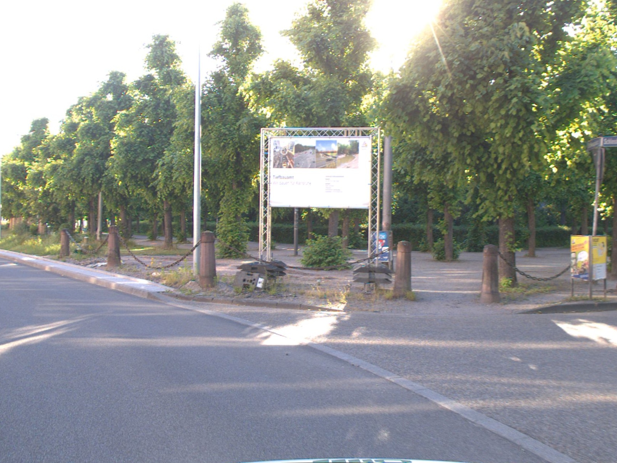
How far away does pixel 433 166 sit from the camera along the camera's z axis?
16.5 m

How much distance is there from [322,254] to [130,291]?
7.31 metres

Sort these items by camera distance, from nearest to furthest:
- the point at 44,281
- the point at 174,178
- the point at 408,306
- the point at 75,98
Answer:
the point at 408,306 < the point at 44,281 < the point at 174,178 < the point at 75,98

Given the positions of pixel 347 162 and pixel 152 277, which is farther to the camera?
pixel 152 277

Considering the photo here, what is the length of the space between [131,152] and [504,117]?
21.0m

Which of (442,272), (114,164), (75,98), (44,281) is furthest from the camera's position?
(75,98)

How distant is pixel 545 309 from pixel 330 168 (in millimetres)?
5449

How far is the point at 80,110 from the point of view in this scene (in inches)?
1685

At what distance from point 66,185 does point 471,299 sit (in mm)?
35072

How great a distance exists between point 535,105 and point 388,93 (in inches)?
129

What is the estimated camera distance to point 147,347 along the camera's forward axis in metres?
8.29

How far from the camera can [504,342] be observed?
27.4 ft

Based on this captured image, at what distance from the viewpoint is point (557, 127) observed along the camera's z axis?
13874mm

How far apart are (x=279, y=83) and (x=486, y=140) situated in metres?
6.35

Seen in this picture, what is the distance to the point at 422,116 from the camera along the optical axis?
45.6ft

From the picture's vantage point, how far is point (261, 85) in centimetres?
1993

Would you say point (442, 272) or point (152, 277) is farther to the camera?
point (442, 272)

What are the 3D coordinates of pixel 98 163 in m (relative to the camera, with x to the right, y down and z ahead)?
(-11.67, -3.62, 35.10)

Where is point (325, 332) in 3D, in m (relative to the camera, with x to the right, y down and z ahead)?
(0.25, 1.39, 9.06)

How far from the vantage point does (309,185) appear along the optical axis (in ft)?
46.7

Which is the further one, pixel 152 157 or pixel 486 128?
pixel 152 157

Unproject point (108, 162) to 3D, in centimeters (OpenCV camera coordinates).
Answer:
(-1132, -372, 3577)

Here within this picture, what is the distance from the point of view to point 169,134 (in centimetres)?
3136
